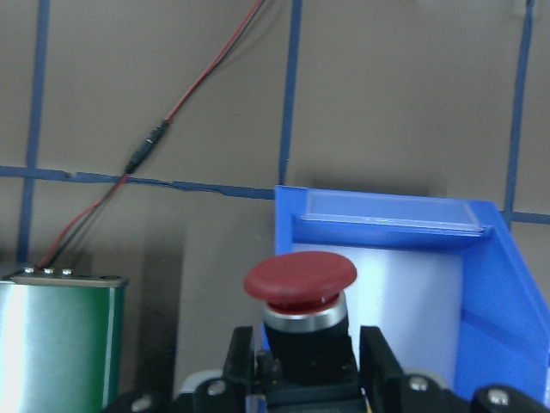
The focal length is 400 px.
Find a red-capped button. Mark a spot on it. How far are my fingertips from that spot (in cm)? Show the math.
Where the fingertips would meet: pixel (306, 350), depth: about 16.0 cm
Red-capped button: pixel (304, 280), depth: about 13.8 cm
Forward = object depth - fingertip depth = 13.8 - 16.0 = -2.2 cm
Right of the fingertips: about -0.2 cm
Down from the fingertips: about -3.2 cm
Distance = sqrt(forward^2 + right^2 + down^2) = sqrt((-2.2)^2 + (-0.2)^2 + (-3.2)^2) = 3.9 cm
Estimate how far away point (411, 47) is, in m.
0.404
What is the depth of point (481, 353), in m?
0.350
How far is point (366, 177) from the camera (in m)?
0.403
